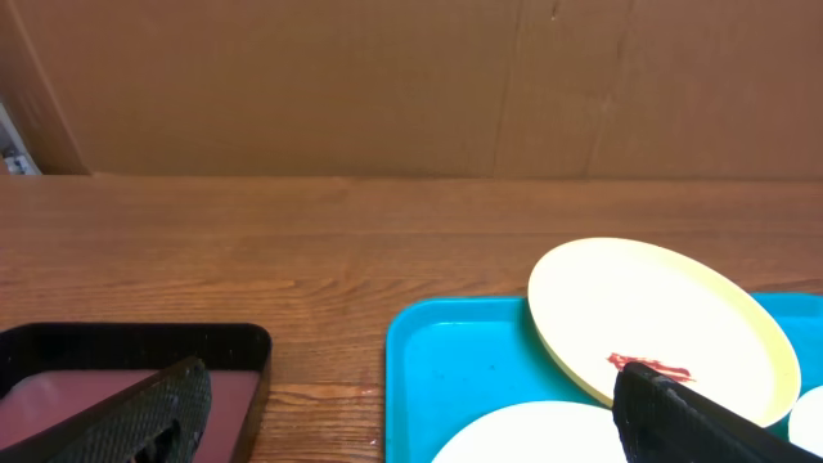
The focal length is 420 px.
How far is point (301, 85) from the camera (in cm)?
54.8
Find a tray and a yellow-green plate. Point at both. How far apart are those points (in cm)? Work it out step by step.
Tray: pixel (443, 360), depth ≈ 31.4 cm
Yellow-green plate: pixel (644, 315), depth ≈ 35.2 cm
Offset across the image ≈ 17.6 cm
Depth offset = 35.2 - 31.4 = 3.8 cm
Straight-line distance = √(offset across the image² + depth offset²) = √(17.6² + 3.8²) = 18.0 cm
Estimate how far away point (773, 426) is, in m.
0.260
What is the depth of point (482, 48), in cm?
52.5
